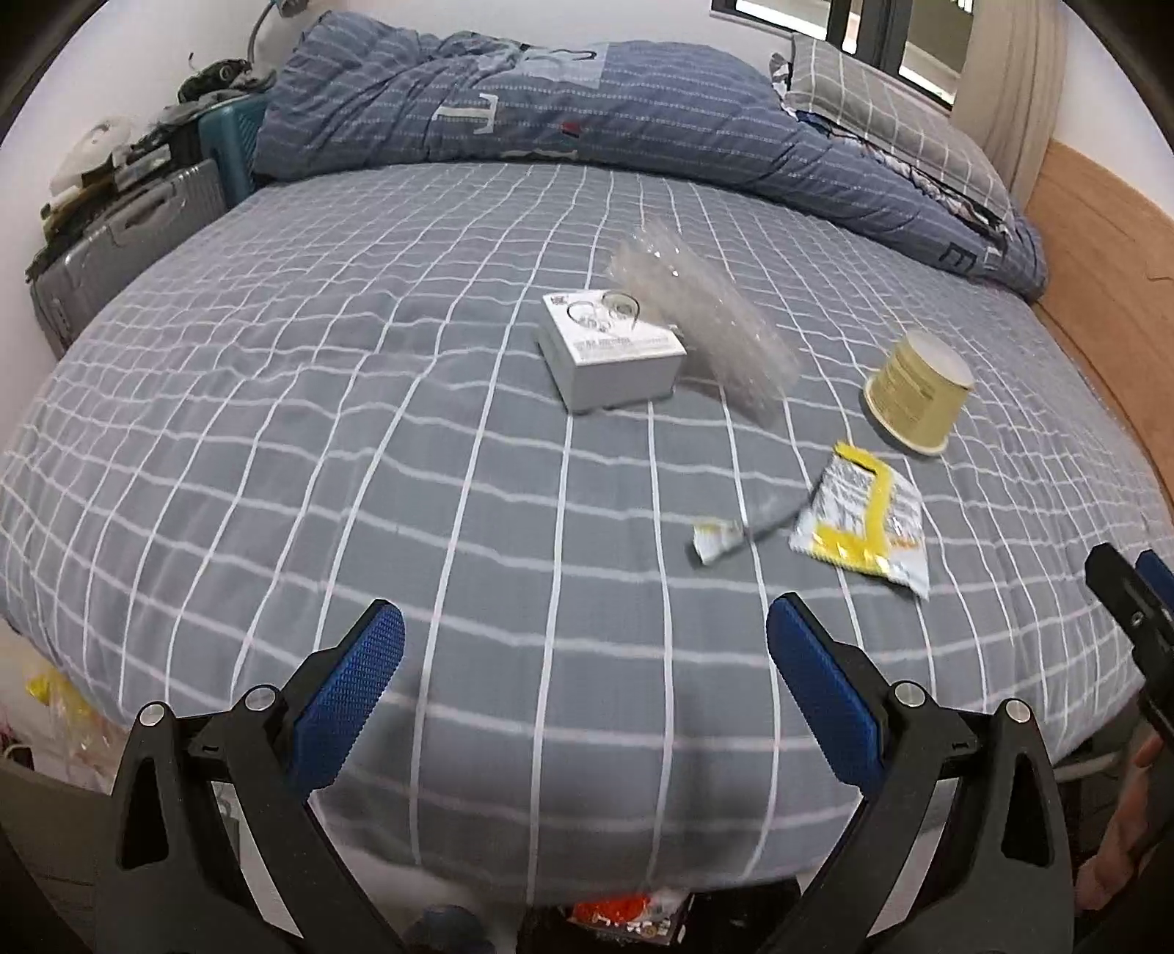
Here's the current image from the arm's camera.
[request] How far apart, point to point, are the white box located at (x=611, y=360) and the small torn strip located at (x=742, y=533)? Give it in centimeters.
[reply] Roughly 11.5 cm
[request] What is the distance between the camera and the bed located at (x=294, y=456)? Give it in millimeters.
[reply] Roughly 218 mm
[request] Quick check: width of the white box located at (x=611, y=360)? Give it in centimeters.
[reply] Roughly 8.1 cm
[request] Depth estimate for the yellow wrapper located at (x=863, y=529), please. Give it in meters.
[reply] Roughly 0.219 m
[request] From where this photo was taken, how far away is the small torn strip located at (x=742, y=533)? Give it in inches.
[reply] Roughly 8.5 in
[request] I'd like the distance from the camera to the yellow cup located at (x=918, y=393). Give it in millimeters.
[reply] Roughly 247 mm
